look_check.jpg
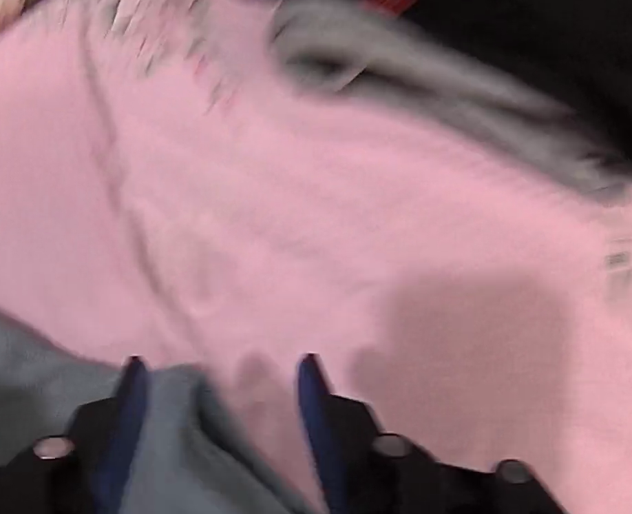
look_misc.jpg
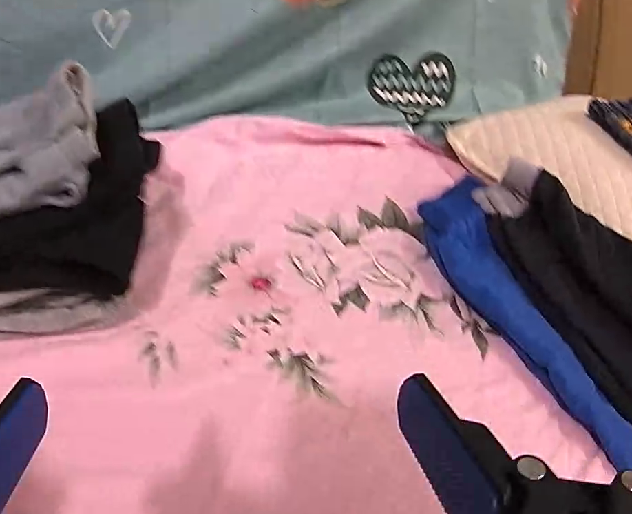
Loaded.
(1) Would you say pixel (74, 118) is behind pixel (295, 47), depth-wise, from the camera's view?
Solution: No.
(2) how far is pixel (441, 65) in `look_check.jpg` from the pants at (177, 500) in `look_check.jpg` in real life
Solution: Roughly 23.1 cm.
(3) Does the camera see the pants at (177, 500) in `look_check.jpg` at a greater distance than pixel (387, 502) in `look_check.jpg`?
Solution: Yes.
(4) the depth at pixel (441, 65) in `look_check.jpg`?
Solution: Roughly 19.4 cm.
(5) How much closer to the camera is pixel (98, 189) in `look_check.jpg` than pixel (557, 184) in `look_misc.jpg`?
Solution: 15.9 cm.
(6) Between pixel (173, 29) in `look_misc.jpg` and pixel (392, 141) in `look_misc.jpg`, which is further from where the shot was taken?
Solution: Pixel (392, 141) in `look_misc.jpg`.
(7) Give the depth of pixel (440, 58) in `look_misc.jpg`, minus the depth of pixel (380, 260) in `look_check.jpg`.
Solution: 38.4 cm.
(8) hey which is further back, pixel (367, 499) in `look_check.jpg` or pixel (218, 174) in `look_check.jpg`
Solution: Pixel (218, 174) in `look_check.jpg`.
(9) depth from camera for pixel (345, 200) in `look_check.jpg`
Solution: Roughly 21.7 cm.
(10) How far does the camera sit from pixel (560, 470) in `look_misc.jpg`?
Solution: Roughly 24.0 cm.
